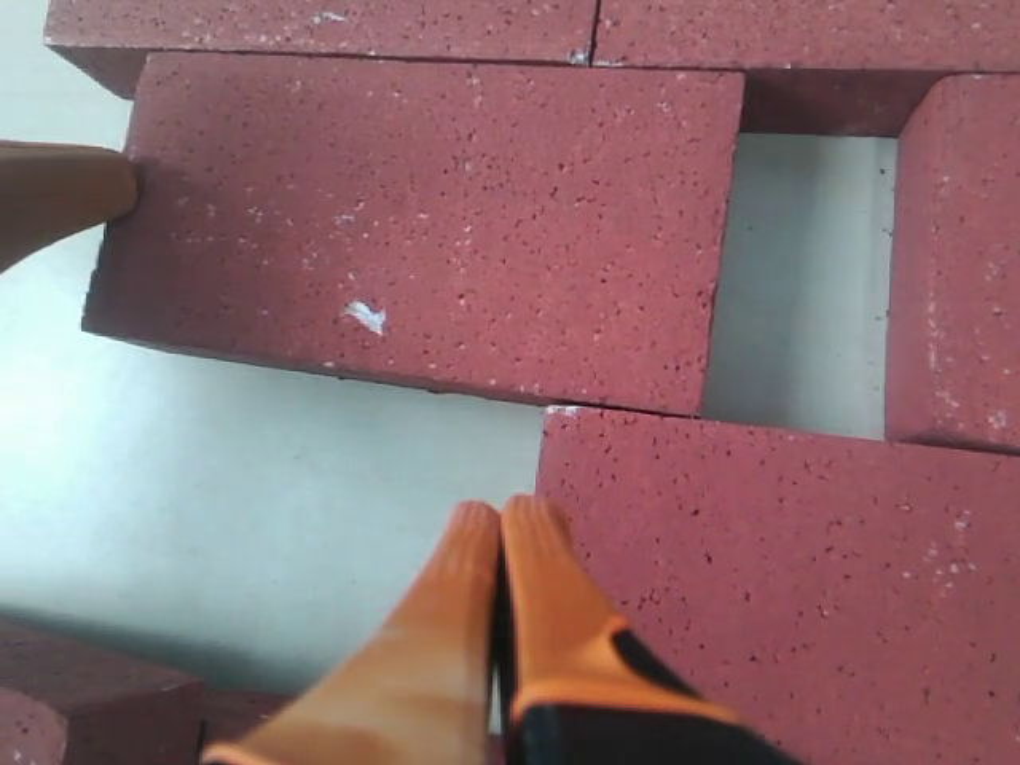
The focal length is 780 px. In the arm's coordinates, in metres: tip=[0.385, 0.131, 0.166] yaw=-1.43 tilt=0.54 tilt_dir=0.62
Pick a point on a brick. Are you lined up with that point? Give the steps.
Brick: pixel (486, 206)
Spot straight below the gripper: (611, 501)
Gap right in the picture ≈ -0.045 m
Gap up in the picture ≈ 0.101 m
Picture right, in the arm's axes = (cos(yaw), sin(yaw)) = (cos(-1.43), sin(-1.43)) = (0.140, -0.990)
Picture up, in the arm's axes = (-sin(yaw), cos(yaw)) = (0.990, 0.140)
Move = gap right × picture right + gap up × picture up = -0.045 × (0.140, -0.990) + 0.101 × (0.990, 0.140) = (0.094, 0.059) m
Target = tip + move = (0.385, 0.131) + (0.094, 0.059) = (0.479, 0.190) m
Length of the move = √(0.094² + 0.059²) = 0.111 m
Lined up (within 0.02 m)? 0.111 ≥ 0.02, so no
